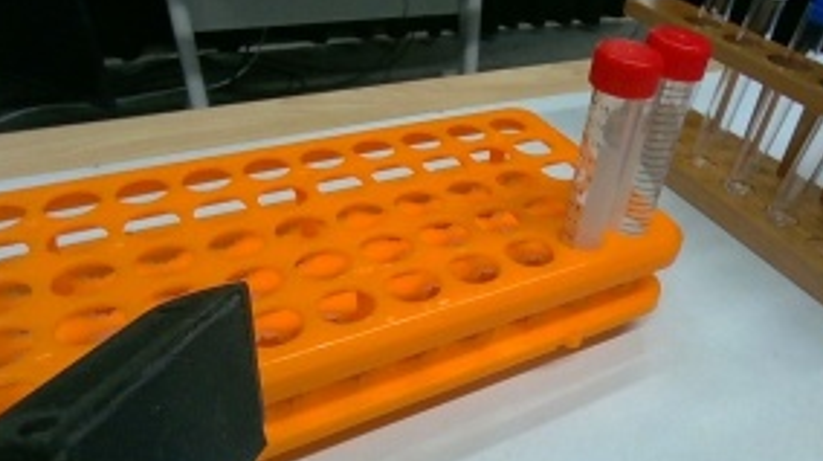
Q: Which way, left or right, should the orange rack at column 381, row 230 be dragged across the image to reach the red cap at column 624, row 73?
A) left B) right
A: B
Q: Toward the orange rack at column 381, row 230, does the red cap at column 624, row 73 need to move up or down in the image?
A) down B) up
A: A
Q: In terms of width, is the red cap at column 624, row 73 smaller than 0.04 m?
A) No B) Yes
A: B
